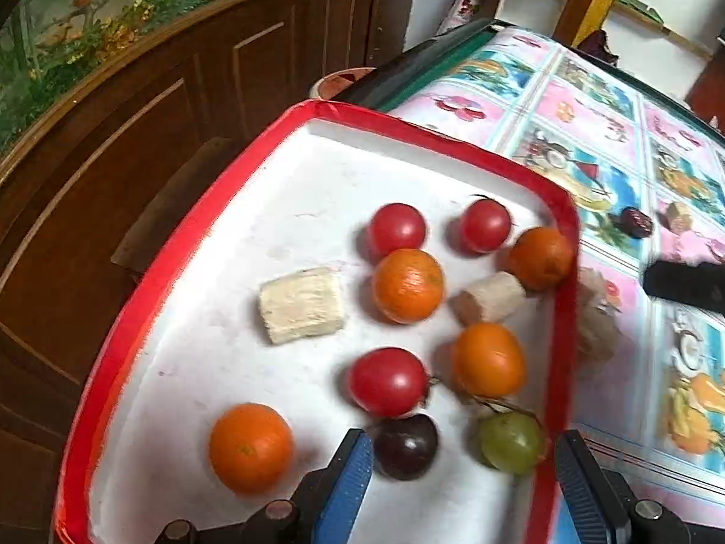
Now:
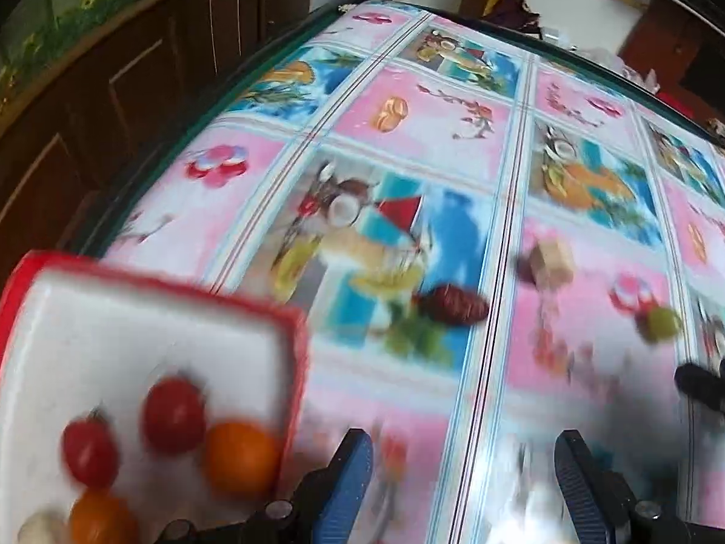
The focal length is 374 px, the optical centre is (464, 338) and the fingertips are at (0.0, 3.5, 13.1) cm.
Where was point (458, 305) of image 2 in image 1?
[641, 221]
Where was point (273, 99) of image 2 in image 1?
[485, 80]
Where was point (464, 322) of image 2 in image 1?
[639, 234]
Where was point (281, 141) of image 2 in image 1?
[502, 108]
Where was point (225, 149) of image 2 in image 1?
[463, 100]
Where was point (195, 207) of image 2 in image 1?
[453, 127]
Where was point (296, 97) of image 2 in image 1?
[501, 83]
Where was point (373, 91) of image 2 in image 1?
[549, 94]
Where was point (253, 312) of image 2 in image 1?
[532, 181]
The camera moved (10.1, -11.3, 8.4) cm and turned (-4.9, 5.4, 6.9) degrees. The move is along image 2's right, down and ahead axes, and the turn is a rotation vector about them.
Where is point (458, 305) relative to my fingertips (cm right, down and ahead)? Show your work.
In image 1: (641, 221)
Lens distortion: too large to triangulate
Depth ~ 17.6 cm
Right of the camera = (x - centre x) * depth / focal length = (458 - 464) * 17.6 / 374 = -0.3 cm
Down from the camera = (y - centre y) * depth / focal length = (305 - 338) * 17.6 / 374 = -1.6 cm
From the fingertips = (right, down, depth) - fingertips = (-0.3, -1.6, 17.6) - (0.0, 3.5, 13.1) = (-0.3, -5.1, 4.5) cm
Between the fingers? no
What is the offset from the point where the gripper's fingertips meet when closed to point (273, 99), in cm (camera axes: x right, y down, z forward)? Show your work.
In image 1: (485, 80)
Lens distortion: too large to triangulate
Depth ~ 21.0 cm
Right of the camera ~ -14.2 cm
Down from the camera ~ -17.8 cm
From the fingertips = (right, down, depth) - fingertips = (-14.2, -17.8, 21.0) - (0.0, 3.5, 13.1) = (-14.2, -21.3, 7.9) cm
Between the fingers? no
